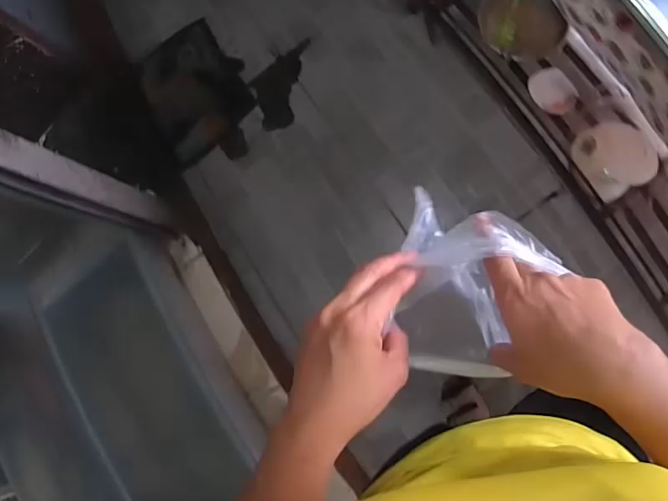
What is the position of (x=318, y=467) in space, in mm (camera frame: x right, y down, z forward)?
(-12, 143, 320)

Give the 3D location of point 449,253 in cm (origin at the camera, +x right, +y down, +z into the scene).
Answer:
(8.9, 0.3, 39.7)

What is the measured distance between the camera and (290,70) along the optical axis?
151.0 cm

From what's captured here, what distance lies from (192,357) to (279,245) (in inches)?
15.38

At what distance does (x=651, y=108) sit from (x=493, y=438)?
0.437 m

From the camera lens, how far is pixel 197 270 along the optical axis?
139.1cm

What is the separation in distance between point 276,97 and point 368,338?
1.297 m

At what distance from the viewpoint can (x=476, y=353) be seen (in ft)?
1.249

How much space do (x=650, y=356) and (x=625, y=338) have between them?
0.021 metres

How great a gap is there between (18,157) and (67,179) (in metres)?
0.133

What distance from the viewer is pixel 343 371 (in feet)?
1.044

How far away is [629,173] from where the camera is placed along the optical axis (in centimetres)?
101.3

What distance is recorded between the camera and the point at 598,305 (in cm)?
29.0

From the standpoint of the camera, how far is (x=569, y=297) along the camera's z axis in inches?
11.68

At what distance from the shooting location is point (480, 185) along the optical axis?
131.8 cm

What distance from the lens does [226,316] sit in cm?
134.7

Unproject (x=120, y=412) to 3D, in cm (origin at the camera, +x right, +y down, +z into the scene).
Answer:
(-53.5, 41.6, 117.7)

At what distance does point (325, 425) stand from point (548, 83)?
1057 mm
